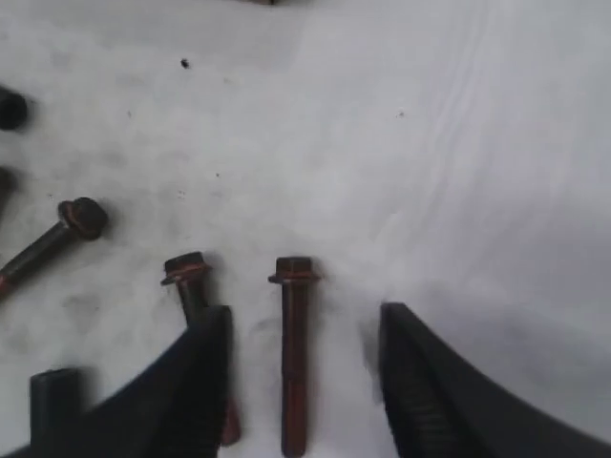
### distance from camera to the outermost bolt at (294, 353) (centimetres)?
18.8 centimetres.

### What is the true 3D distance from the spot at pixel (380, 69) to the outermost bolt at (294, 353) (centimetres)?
12.8 centimetres.

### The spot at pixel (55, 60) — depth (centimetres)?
22.8 centimetres.

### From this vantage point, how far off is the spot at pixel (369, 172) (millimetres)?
203 millimetres.

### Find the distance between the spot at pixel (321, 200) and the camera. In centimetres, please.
20.4 centimetres.

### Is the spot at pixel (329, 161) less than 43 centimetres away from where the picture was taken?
Yes.

